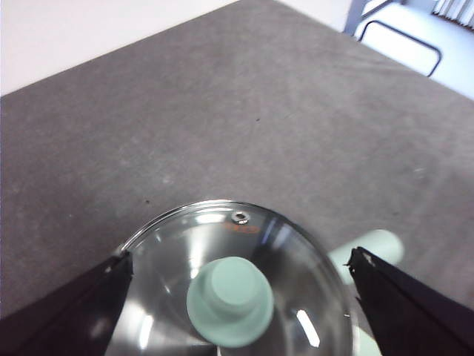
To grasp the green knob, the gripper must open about 2 inches.
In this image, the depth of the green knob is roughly 7 inches.
